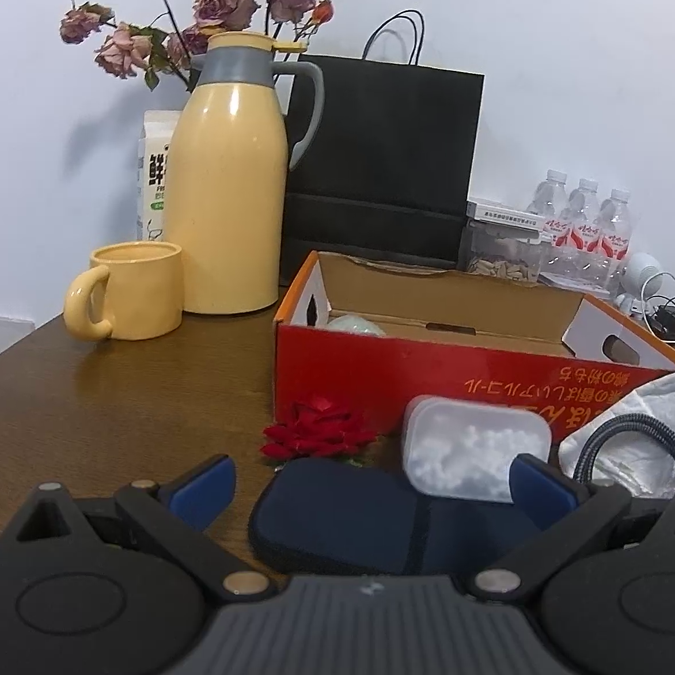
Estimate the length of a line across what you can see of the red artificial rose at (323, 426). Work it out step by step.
Physical span ≈ 5.9 cm
Edges: (263, 431), (368, 423)
Span in pixels = √((368 − 263)² + (431 − 423)²) = 105 px
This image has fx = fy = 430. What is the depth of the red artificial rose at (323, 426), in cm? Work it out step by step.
Depth = focal length × physical span / span in pixels = 430 × 5.9 / 105 = 24.2 cm
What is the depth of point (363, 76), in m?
0.484
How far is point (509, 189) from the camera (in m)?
0.642
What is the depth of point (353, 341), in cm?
24.6
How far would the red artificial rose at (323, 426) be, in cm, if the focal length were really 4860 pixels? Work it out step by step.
Depth = focal length × physical span / span in pixels = 4860 × 5.9 / 105 = 273.1 cm
